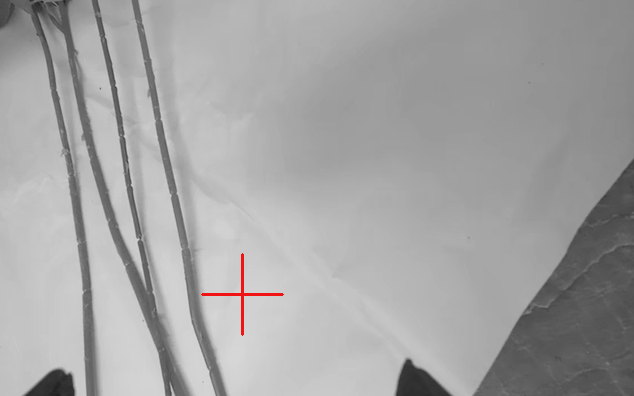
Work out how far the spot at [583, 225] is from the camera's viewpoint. 22.5 centimeters or so.
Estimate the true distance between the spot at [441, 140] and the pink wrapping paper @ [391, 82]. Approximately 4.3 centimeters.
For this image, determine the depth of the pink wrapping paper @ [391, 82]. Estimated at 24.2 centimeters.
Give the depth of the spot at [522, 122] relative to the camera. Roughly 23.2 centimeters.
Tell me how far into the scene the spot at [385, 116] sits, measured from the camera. Estimated at 24.1 centimeters.
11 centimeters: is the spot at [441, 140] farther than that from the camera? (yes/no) Yes.
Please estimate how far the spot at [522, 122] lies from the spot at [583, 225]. It comes to 5.6 centimeters.
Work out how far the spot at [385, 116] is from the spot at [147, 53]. About 17.0 centimeters apart.
